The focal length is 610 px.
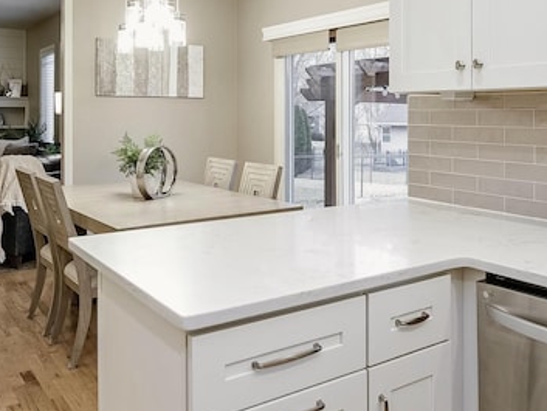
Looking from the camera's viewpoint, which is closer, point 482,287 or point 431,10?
point 482,287

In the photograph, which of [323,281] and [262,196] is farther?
[262,196]

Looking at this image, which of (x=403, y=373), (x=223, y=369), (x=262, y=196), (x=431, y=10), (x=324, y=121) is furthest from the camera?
(x=324, y=121)

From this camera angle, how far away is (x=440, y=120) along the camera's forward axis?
92.6 inches

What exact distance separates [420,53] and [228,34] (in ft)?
12.5

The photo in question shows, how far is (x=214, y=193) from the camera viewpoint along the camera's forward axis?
12.8 ft

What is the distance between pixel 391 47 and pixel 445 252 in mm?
875

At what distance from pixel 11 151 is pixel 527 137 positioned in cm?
634

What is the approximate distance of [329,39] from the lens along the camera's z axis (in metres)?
4.47

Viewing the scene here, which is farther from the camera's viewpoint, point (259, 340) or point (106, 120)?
point (106, 120)

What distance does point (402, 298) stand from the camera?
141 centimetres

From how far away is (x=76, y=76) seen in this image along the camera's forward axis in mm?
4891

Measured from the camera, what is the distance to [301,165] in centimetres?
509

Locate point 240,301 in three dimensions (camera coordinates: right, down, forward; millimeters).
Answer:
(-60, 182, 1179)

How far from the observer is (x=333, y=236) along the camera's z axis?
5.92 ft

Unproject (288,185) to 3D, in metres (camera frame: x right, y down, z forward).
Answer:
(0.14, -0.18, 5.20)

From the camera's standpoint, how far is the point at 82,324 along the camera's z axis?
10.1 feet

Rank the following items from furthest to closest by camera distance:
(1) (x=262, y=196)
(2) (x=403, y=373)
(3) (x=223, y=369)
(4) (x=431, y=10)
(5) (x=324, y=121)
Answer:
(5) (x=324, y=121) → (1) (x=262, y=196) → (4) (x=431, y=10) → (2) (x=403, y=373) → (3) (x=223, y=369)

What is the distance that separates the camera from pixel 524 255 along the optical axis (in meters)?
1.53

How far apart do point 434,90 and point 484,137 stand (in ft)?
1.07

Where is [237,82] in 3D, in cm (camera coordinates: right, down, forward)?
(-33, -114, 563)

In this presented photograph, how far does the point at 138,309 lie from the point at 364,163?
3.26m

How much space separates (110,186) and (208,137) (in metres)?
1.49
